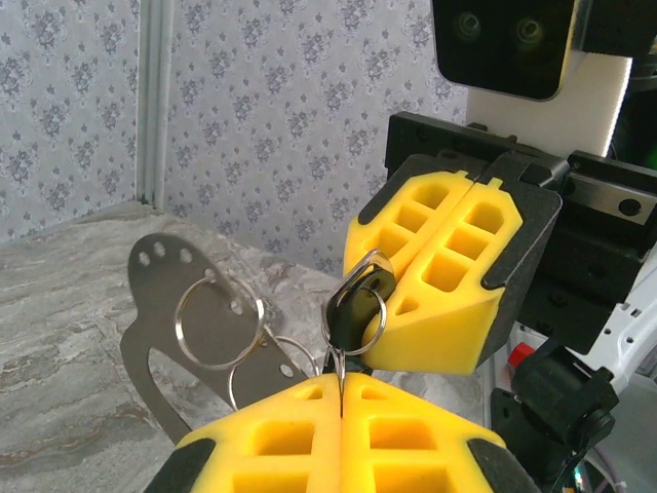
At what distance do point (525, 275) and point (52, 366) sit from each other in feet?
1.583

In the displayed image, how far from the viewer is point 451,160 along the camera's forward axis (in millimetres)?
140

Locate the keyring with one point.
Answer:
(339,370)

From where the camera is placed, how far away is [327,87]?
2.290 ft

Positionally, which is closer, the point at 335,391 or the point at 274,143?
the point at 335,391

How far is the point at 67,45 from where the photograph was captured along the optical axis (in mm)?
615

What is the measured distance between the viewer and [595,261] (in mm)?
139

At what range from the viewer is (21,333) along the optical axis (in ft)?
1.480

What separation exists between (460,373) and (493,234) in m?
0.042

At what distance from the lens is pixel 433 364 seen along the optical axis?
0.378ft

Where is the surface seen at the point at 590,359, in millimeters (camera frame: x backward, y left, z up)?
(-380, -245, -107)

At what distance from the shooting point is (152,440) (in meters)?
0.377

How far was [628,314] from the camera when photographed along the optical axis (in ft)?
1.235

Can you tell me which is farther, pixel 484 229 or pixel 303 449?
pixel 484 229

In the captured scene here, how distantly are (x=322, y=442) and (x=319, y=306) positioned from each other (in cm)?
57.1

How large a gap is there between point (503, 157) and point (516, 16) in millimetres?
42

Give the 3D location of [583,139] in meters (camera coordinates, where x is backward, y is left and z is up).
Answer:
(-0.139, -0.087, 0.038)

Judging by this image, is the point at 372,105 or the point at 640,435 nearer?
the point at 640,435
